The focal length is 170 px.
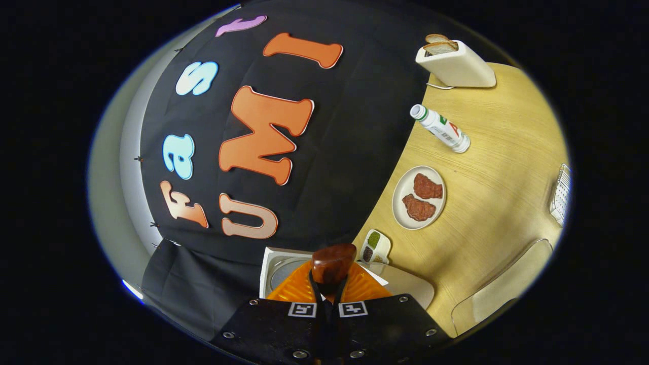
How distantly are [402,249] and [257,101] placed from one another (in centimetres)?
77.7

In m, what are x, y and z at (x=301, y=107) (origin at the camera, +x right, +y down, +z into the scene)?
(-0.091, -0.321, 0.514)

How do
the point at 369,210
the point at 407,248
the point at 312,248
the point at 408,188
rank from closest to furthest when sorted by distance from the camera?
the point at 407,248
the point at 408,188
the point at 369,210
the point at 312,248

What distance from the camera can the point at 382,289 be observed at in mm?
81

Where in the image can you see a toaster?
[456,62]

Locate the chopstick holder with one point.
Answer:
(559, 195)

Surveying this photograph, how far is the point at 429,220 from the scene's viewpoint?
376 millimetres

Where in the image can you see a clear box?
(499, 294)

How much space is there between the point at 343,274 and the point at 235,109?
652 mm

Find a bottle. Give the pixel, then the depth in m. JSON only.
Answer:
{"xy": [441, 129], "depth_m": 0.270}

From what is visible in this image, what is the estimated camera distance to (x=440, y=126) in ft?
0.870

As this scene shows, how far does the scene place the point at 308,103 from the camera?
51.0 cm

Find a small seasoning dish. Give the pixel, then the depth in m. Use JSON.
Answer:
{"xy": [374, 246], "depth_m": 0.586}

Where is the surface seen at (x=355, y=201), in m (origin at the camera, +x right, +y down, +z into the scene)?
(0.132, 0.080, 0.741)

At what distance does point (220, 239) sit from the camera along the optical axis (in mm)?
787

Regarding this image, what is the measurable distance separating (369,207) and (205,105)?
0.925 meters

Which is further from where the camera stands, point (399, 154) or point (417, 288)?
point (399, 154)

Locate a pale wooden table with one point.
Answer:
[487, 203]

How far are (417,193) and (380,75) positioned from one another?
53.2cm

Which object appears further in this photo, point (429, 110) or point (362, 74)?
point (362, 74)

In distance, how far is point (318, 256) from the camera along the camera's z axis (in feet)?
0.328

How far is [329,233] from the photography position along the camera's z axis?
0.832 metres

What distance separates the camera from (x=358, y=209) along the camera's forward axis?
76.8cm
